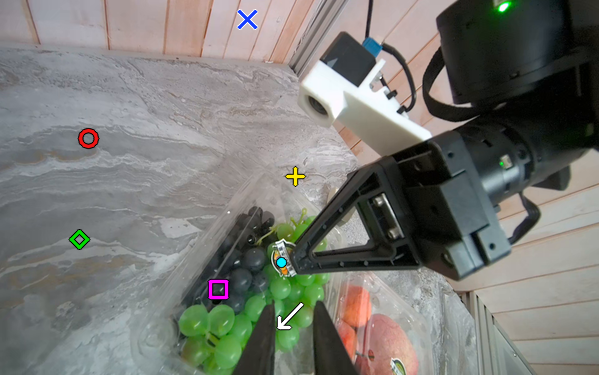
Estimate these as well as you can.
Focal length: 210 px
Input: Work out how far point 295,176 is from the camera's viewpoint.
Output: around 33.9 centimeters
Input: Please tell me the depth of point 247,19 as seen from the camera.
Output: around 37.6 centimeters
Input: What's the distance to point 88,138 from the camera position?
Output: around 19.7 centimeters
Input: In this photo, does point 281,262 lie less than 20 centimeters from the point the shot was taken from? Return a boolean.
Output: true
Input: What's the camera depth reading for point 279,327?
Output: around 17.0 centimeters
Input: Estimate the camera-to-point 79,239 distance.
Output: around 16.2 centimeters
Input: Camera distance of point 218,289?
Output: around 16.3 centimeters
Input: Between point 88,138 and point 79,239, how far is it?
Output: around 9.3 centimeters
